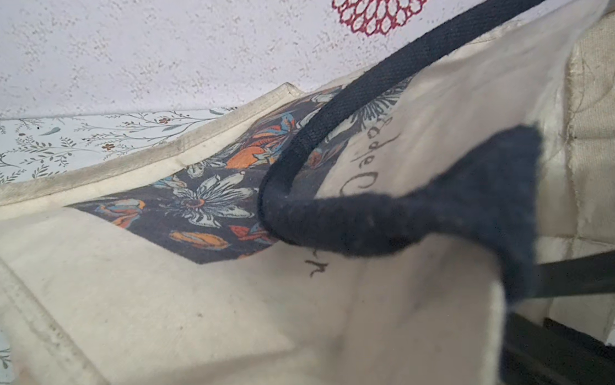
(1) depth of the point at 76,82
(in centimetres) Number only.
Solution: 48.0
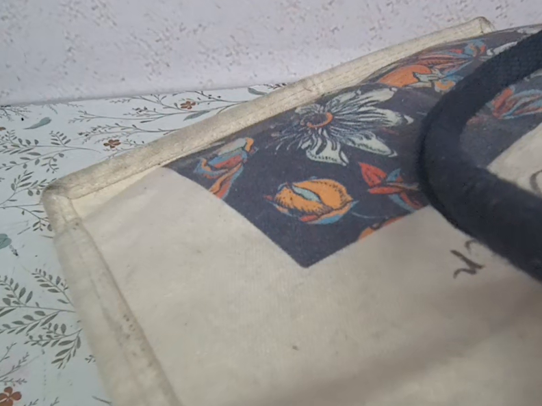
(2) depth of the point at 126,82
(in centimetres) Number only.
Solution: 55.4
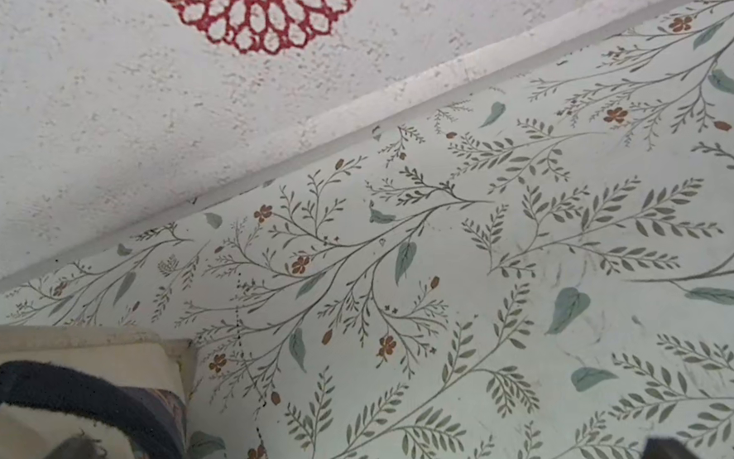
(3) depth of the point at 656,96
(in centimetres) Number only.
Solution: 38.6
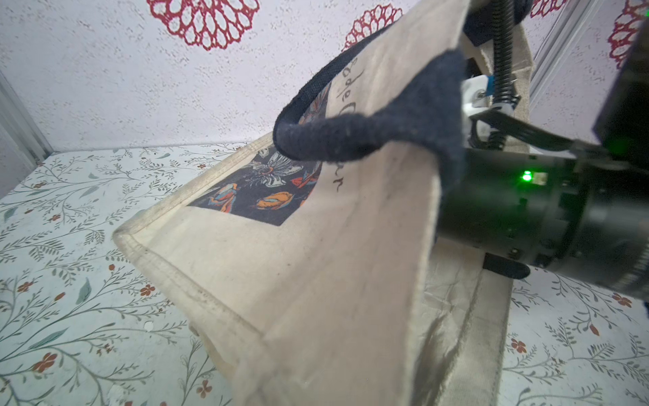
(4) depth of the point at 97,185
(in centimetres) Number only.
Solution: 39.3
